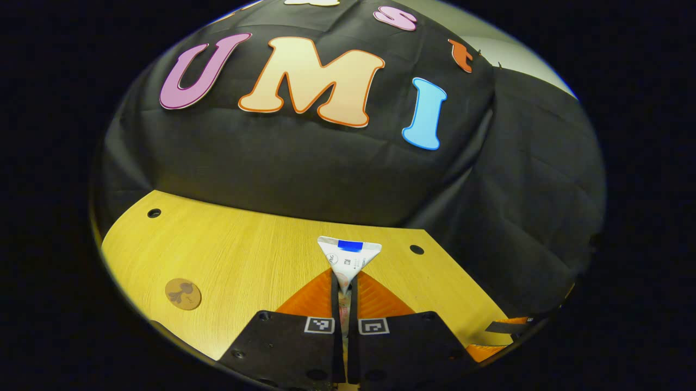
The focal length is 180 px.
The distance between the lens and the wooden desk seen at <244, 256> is 12 inches.
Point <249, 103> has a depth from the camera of 13 inches.
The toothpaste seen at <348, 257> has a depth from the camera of 5 inches.
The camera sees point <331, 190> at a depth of 21 inches.
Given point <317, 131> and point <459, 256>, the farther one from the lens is point <459, 256>.
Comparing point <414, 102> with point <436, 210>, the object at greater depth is point <436, 210>.
